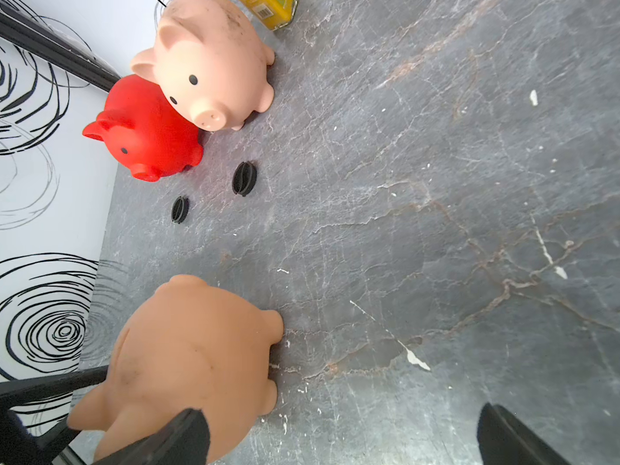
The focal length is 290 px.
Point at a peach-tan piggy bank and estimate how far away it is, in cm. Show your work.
Location: (189, 358)
Endpoints: (116, 342), (251, 426)
Apparent size = sqrt((251 - 116)^2 + (426 - 342)^2) = 159 px
Actual size: about 10.0 cm
Distance from the camera = focal length * actual size / apparent size = 290 * 10.0 / 159 = 18.2 cm
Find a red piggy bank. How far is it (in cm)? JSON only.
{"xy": [148, 137], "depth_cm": 34.1}
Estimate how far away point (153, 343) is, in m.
0.18
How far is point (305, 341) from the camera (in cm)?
22.7
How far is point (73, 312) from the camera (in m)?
0.62
